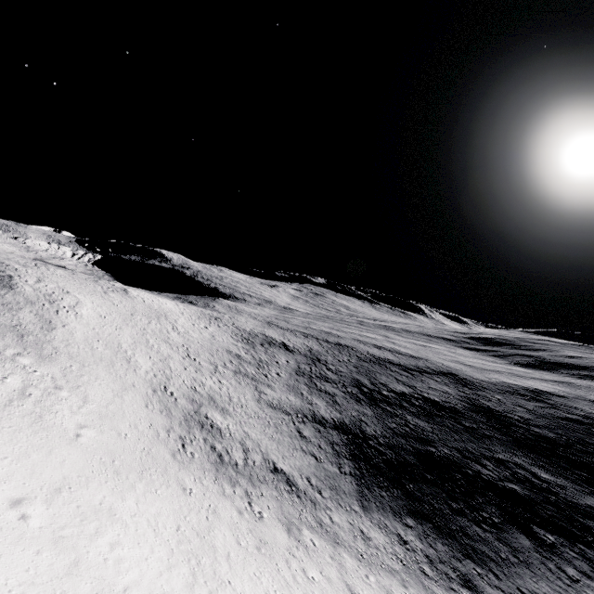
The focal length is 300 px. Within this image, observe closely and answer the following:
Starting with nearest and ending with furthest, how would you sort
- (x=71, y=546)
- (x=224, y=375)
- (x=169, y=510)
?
(x=71, y=546), (x=169, y=510), (x=224, y=375)

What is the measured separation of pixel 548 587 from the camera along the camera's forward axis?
23406 millimetres

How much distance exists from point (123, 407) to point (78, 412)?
430 cm

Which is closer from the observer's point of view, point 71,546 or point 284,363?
point 71,546

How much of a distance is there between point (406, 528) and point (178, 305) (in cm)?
5929

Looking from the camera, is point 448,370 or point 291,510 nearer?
point 291,510

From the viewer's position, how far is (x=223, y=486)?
2523 cm

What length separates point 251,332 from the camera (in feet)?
240

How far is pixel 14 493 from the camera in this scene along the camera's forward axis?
1453 cm

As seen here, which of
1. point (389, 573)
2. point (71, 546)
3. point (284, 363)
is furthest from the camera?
point (284, 363)

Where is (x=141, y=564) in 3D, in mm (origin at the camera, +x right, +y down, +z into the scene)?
(-7586, 13066, 14492)

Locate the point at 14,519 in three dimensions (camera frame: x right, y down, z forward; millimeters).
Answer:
(-12526, 9852, 13164)

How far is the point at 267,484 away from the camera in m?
27.8

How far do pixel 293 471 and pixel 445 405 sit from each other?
3693 cm

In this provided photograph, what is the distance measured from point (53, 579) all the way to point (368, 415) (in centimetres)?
4183

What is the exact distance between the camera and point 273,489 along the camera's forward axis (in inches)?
1083

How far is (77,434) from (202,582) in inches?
533

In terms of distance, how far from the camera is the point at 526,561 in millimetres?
25500

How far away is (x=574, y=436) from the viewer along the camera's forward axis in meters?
47.2

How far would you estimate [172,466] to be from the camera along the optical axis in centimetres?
2428

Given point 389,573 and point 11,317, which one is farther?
point 11,317

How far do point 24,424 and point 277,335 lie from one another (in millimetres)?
59766

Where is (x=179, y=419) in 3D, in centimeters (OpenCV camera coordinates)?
(-1211, 1258, 3062)
